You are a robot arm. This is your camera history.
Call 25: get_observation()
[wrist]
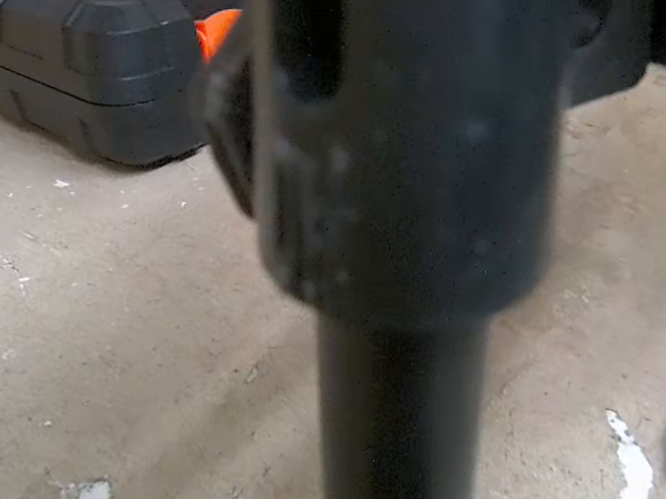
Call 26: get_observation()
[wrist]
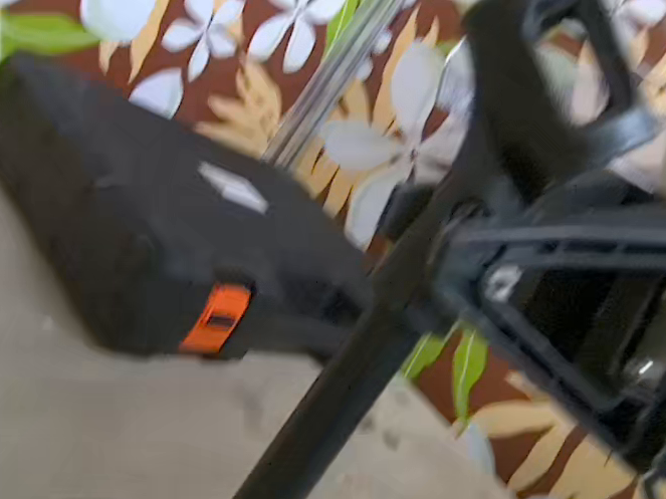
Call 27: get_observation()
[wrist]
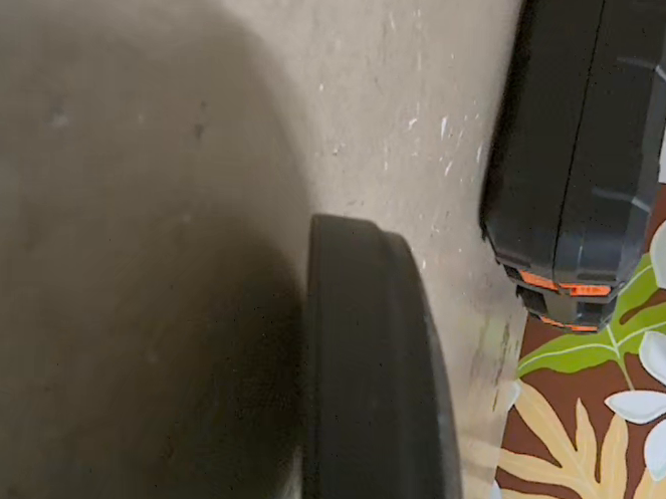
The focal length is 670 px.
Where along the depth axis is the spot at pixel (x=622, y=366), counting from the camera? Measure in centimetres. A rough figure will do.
71 cm
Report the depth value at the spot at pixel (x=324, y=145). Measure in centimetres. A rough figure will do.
15 cm
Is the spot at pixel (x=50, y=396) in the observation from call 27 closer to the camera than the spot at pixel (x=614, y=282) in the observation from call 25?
yes
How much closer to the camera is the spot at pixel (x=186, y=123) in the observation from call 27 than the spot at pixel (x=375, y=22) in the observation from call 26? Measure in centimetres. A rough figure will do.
79 cm
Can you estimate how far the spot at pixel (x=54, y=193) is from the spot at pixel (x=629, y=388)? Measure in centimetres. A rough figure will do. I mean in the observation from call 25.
27 cm
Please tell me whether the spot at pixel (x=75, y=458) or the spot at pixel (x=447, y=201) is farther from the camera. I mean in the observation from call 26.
the spot at pixel (x=75, y=458)
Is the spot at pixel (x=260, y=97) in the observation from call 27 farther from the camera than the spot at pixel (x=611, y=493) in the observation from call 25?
no
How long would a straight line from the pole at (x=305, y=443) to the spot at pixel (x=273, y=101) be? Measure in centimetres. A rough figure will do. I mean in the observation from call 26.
75 cm
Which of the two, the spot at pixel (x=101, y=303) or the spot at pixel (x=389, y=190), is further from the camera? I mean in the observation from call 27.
the spot at pixel (x=389, y=190)
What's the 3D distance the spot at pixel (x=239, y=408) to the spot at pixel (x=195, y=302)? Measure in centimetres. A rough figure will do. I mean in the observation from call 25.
6 cm
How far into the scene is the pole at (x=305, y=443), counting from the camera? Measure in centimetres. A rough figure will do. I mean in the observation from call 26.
18 cm
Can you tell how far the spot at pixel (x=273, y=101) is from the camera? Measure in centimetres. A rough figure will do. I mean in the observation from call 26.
89 cm
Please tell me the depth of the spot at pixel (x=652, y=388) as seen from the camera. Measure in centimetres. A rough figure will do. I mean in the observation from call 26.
17 cm
